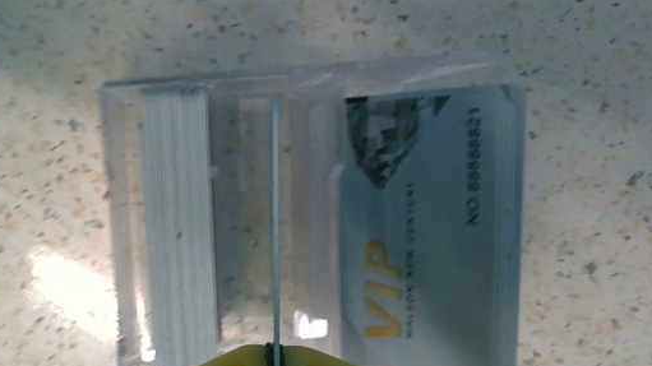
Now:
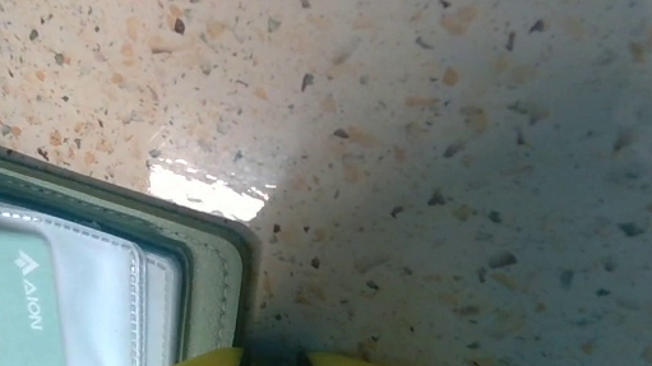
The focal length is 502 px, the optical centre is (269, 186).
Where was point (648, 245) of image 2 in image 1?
out of view
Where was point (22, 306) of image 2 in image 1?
out of view
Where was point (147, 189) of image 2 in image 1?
out of view
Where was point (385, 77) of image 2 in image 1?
out of view
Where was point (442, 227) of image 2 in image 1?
out of view
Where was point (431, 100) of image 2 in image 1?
out of view
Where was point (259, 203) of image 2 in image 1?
out of view
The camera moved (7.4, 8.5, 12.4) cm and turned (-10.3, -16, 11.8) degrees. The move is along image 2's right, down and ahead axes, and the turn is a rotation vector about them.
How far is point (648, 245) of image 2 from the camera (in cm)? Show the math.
In image 1: out of view, so can't triangulate
Estimated depth: about 6.3 cm
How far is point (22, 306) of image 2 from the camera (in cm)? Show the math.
In image 1: out of view, so can't triangulate
Estimated depth: about 10.0 cm
